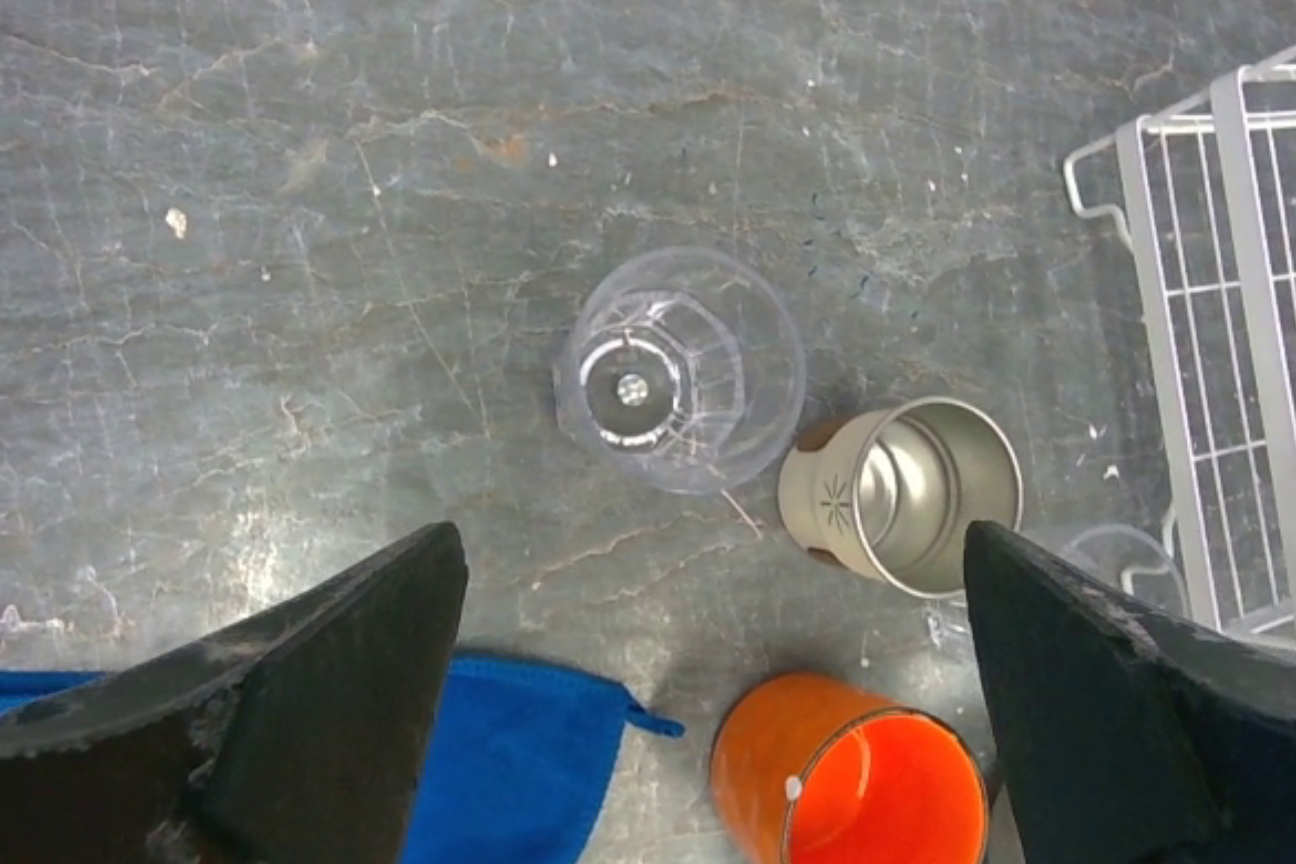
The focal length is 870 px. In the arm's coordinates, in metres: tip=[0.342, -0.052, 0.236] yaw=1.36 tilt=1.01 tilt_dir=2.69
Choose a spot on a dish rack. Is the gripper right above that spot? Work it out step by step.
Dish rack: pixel (1292, 468)
Going straight down, the gripper lands at: (521, 514)
Gap right in the picture ≈ 0.307 m
Gap up in the picture ≈ 0.017 m
Picture right, in the arm's axes = (cos(yaw), sin(yaw)) = (cos(1.36), sin(1.36)) = (0.209, 0.978)
Picture up, in the arm's axes = (-sin(yaw), cos(yaw)) = (-0.978, 0.209)
Move = gap right * picture right + gap up * picture up = 0.307 * (0.209, 0.978) + 0.017 * (-0.978, 0.209) = (0.048, 0.304) m
New position = tip + move = (0.342, -0.052) + (0.048, 0.304) = (0.390, 0.252) m
Distance to move = sqrt(0.048^2 + 0.304^2) = 0.308 m
Lined up (within 0.02 m)? 0.308 >= 0.02, so no
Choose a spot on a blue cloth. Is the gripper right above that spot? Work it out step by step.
Blue cloth: pixel (523, 745)
Going straight down, the gripper lands at: (521, 514)
Gap right in the picture ≈ 0.001 m
Gap up in the picture ≈ -0.093 m
Picture right, in the arm's axes = (cos(yaw), sin(yaw)) = (cos(1.36), sin(1.36)) = (0.209, 0.978)
Picture up, in the arm's axes = (-sin(yaw), cos(yaw)) = (-0.978, 0.209)
Move = gap right * picture right + gap up * picture up = 0.001 * (0.209, 0.978) + (-0.093) * (-0.978, 0.209) = (0.091, -0.018) m
New position = tip + move = (0.342, -0.052) + (0.091, -0.018) = (0.433, -0.070) m
Distance to move = sqrt(0.091^2 + (-0.018)^2) = 0.093 m
Lined up (within 0.02 m)? 0.093 >= 0.02, so no
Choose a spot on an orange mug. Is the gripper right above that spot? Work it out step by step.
Orange mug: pixel (849, 794)
Going straight down, the gripper lands at: (521, 514)
Gap right in the picture ≈ 0.146 m
Gap up in the picture ≈ -0.128 m
Picture right, in the arm's axes = (cos(yaw), sin(yaw)) = (cos(1.36), sin(1.36)) = (0.209, 0.978)
Picture up, in the arm's axes = (-sin(yaw), cos(yaw)) = (-0.978, 0.209)
Move = gap right * picture right + gap up * picture up = 0.146 * (0.209, 0.978) + (-0.128) * (-0.978, 0.209) = (0.156, 0.116) m
New position = tip + move = (0.342, -0.052) + (0.156, 0.116) = (0.498, 0.064) m
Distance to move = sqrt(0.156^2 + 0.116^2) = 0.194 m
Lined up (within 0.02 m)? 0.194 >= 0.02, so no
